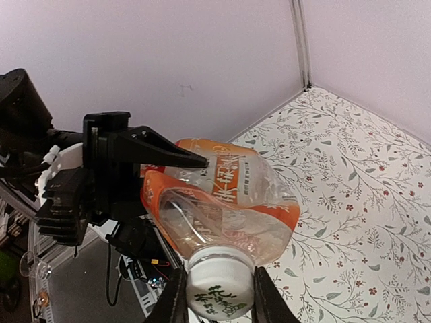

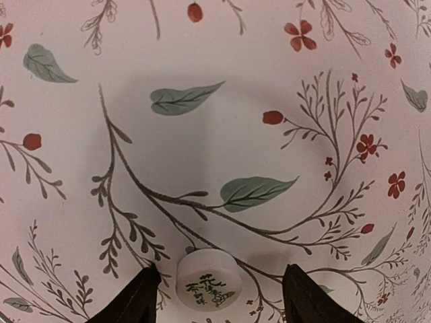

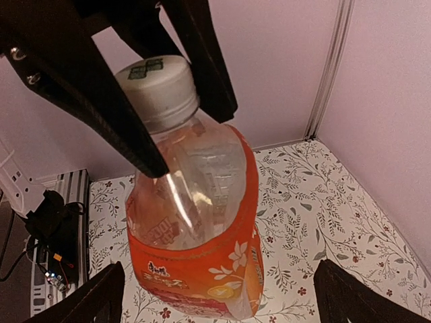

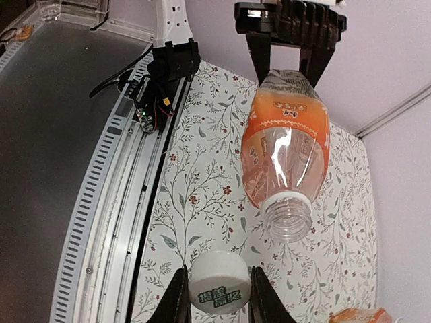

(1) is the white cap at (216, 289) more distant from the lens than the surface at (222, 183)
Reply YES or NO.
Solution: NO.
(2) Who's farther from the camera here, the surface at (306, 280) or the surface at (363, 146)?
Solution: The surface at (363, 146).
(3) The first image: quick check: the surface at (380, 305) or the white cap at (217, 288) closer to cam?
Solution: The white cap at (217, 288).
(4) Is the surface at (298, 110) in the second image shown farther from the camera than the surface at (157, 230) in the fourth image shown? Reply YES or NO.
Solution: NO.
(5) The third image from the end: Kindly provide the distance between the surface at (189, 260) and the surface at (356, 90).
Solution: ~10.2 centimetres.
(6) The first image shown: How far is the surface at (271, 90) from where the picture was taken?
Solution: ~76.4 centimetres.
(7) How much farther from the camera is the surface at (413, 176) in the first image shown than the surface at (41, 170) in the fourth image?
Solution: 9.7 centimetres.
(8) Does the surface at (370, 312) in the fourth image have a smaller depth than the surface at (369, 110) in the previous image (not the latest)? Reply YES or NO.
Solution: YES.
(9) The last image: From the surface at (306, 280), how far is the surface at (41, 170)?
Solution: ~60.1 centimetres.
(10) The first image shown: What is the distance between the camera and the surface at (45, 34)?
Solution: ~34.5 centimetres.
